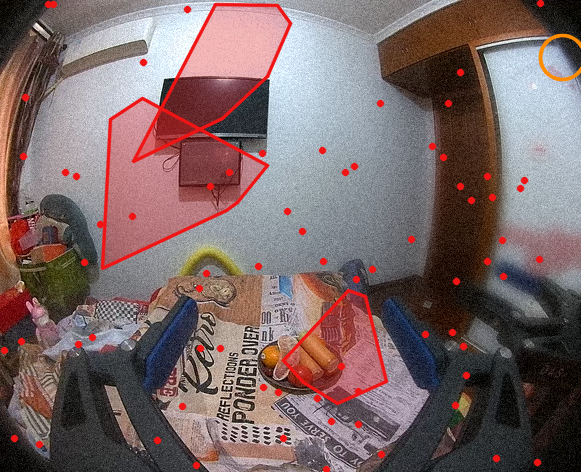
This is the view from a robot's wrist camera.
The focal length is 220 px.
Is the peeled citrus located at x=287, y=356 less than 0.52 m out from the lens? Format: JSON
{"value": true}
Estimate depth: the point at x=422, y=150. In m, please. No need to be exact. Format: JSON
{"value_m": 1.9}
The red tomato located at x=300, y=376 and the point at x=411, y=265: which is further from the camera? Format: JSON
{"value": "point at x=411, y=265"}
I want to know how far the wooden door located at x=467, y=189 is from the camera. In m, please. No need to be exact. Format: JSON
{"value_m": 1.5}
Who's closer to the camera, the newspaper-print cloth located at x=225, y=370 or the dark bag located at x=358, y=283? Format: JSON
{"value": "newspaper-print cloth"}
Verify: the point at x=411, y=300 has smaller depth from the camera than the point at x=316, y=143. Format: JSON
{"value": false}
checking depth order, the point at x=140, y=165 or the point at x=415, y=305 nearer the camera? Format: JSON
{"value": "point at x=140, y=165"}
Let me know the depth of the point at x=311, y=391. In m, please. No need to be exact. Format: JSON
{"value_m": 0.4}
